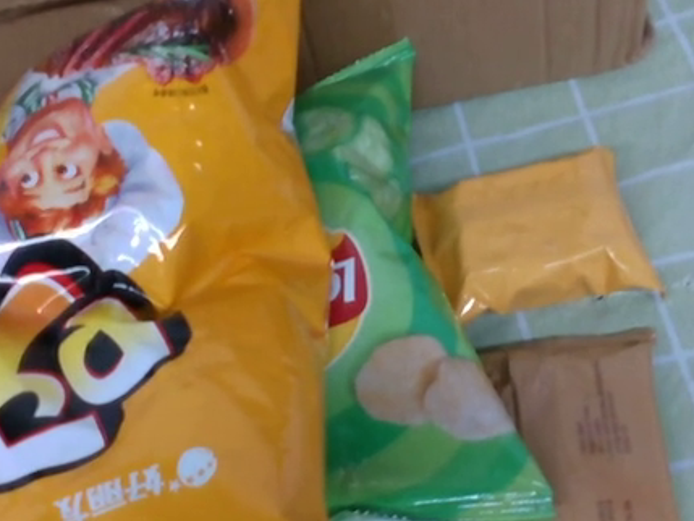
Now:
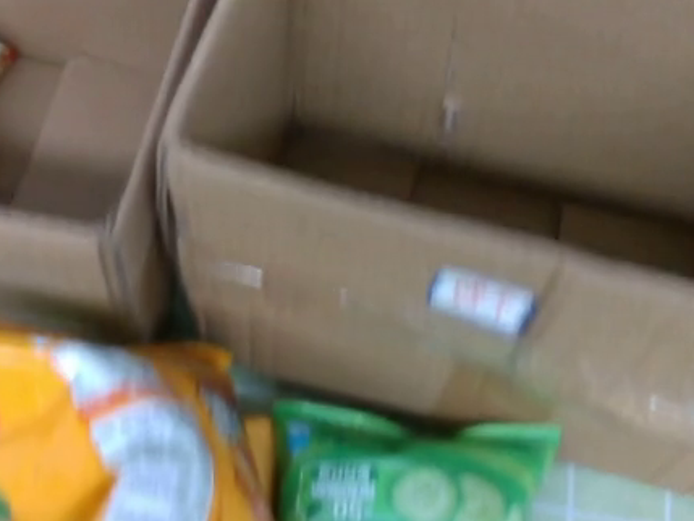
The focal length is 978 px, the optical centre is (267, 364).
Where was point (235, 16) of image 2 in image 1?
out of view
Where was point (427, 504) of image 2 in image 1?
hidden
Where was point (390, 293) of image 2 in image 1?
out of view
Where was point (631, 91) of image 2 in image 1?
out of view
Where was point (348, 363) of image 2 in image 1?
hidden
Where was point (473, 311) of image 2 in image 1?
out of view
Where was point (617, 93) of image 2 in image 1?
out of view
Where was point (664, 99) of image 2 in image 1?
out of view
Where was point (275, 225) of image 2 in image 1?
out of view
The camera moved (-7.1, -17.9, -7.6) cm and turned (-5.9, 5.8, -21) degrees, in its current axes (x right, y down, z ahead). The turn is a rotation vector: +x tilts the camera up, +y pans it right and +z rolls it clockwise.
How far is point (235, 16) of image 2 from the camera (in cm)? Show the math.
In image 1: out of view, so can't triangulate
Estimated depth: about 39.5 cm
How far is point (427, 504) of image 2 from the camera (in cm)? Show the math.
In image 1: hidden, so can't triangulate
Estimated depth: about 42.8 cm
